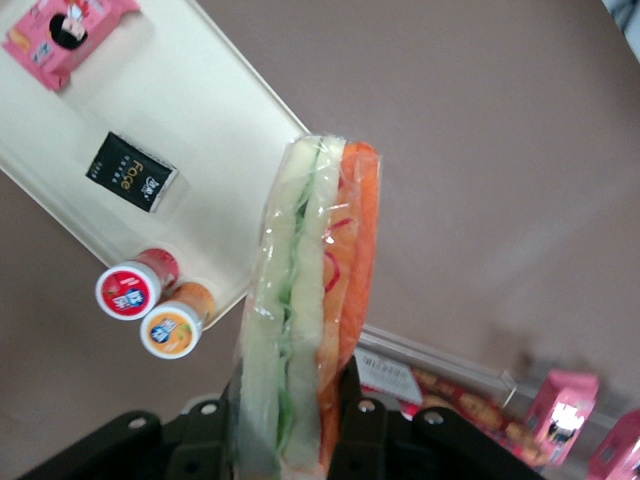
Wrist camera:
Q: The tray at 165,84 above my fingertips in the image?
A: yes
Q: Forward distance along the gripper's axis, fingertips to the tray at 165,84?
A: 27.3 cm
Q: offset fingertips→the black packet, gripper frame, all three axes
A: left: 18.2 cm / up: 8.7 cm / forward: 24.9 cm
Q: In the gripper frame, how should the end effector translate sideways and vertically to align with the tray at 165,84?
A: left: 15.9 cm / up: 18.4 cm
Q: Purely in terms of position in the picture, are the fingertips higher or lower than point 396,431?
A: higher
